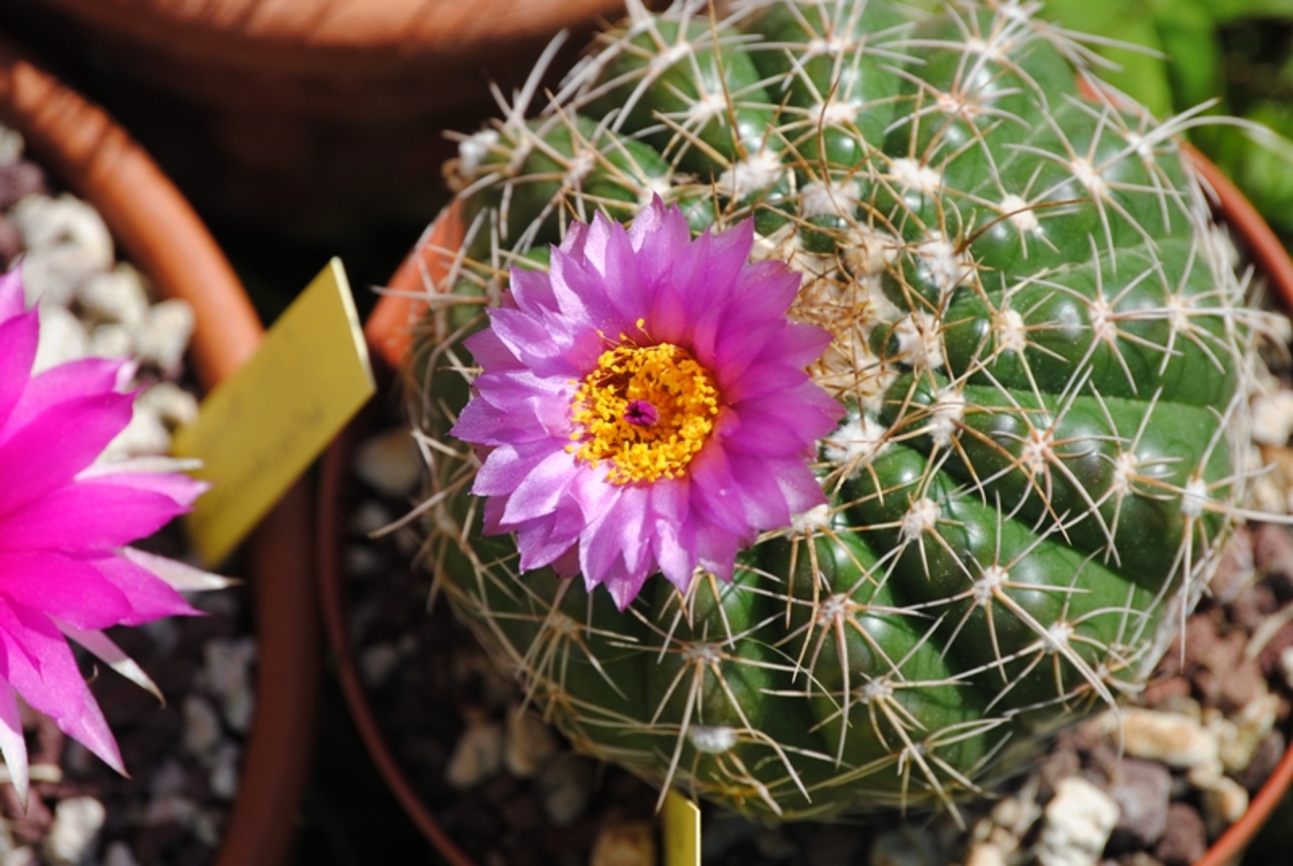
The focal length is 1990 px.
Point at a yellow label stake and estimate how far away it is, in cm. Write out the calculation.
Position in the image: (275, 414)
Endpoints: (197, 550), (349, 288)
Apparent size = sqrt((349 - 197)**2 + (550 - 288)**2) = 303 px
Real size ~ 4.4 cm
Distance from the camera = focal length * real size / apparent size = 1990 * 4.4 / 303 = 28.9 cm
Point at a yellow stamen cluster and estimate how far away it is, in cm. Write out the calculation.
Position in the image: (652, 388)
Endpoints: (576, 456), (708, 372)
Apparent size = sqrt((708 - 576)**2 + (456 - 372)**2) = 156 px
Real size ~ 1.8 cm
Distance from the camera = focal length * real size / apparent size = 1990 * 1.8 / 156 = 23.0 cm
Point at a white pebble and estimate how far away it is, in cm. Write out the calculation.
Position in the image: (60, 246)
Endpoints: (58, 197), (63, 306)
Apparent size = sqrt((63 - 58)**2 + (306 - 197)**2) = 109 px
Real size ~ 1.7 cm
Distance from the camera = focal length * real size / apparent size = 1990 * 1.7 / 109 = 31.0 cm
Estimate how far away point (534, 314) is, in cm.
22.7
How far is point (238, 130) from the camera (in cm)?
35.0
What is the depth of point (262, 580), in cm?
31.0
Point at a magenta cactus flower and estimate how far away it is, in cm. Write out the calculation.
Position in the image: (645, 404)
Endpoints: (558, 572), (749, 220)
Apparent size = sqrt((749 - 558)**2 + (572 - 220)**2) = 400 px
Real size ~ 4.5 cm
Distance from the camera = focal length * real size / apparent size = 1990 * 4.5 / 400 = 22.4 cm
